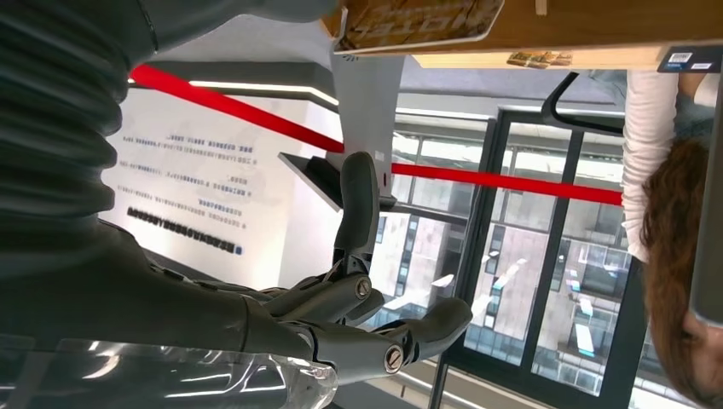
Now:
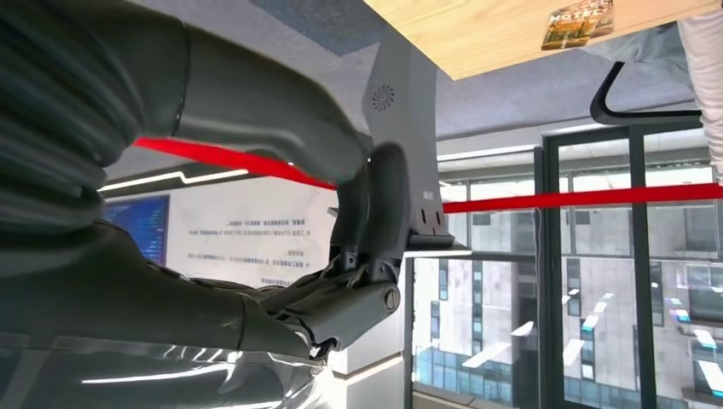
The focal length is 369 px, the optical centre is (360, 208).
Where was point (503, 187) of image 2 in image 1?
[453, 148]
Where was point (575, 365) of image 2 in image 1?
[481, 316]
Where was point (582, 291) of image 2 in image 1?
[501, 254]
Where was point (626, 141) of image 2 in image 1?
[569, 131]
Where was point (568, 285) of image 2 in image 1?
[490, 247]
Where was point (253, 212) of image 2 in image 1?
[197, 130]
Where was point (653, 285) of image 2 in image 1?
[560, 257]
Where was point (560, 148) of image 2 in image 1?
[512, 124]
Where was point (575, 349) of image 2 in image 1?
[483, 302]
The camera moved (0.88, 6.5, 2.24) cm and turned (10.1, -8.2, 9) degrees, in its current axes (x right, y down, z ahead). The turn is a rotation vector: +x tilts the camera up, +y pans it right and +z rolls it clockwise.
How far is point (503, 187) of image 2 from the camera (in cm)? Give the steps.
Match in image 1: (453, 148)
Lens distortion: small
Without the rotation = (453, 148) rotated by (-10.1, 8.2, -9) degrees = (504, 194)
Parallax in y = 194 - 187 = 7 px, too small to triangulate
Depth by eye ≈ 375.5 cm
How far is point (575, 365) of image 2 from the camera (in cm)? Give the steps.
Match in image 1: (481, 316)
Lens distortion: small
Without the rotation = (481, 316) rotated by (-10.1, 8.2, -9) degrees = (577, 373)
Parallax in y = 373 - 365 = 8 px, too small to triangulate
Depth by eye ≈ 312.2 cm
